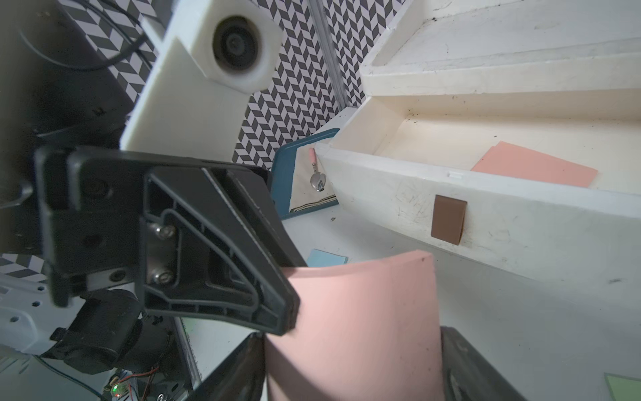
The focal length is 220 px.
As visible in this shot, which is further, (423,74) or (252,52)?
(423,74)

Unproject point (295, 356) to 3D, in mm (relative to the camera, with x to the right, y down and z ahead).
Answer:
(-14, 46, 74)

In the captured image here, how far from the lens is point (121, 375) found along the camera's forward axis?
36.6cm

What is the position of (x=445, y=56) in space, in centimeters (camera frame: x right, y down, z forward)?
(10.4, -13.9, 21.7)

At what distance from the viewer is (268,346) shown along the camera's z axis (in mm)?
82

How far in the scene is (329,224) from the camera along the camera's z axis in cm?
45.2

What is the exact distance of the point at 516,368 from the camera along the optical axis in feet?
0.794

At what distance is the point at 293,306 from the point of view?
0.073 meters

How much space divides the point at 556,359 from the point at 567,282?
167 mm

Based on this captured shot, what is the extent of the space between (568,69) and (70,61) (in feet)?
0.933

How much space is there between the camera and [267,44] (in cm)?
10.4

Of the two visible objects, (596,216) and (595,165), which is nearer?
(596,216)

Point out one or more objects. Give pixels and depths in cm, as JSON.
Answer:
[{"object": "note", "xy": [364, 312], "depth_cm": 7.0}]

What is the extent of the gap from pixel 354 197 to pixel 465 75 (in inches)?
5.14

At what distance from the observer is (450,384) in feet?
0.261

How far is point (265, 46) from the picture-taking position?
4.10 inches

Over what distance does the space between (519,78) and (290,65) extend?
64.5cm

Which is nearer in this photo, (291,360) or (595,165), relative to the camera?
(291,360)
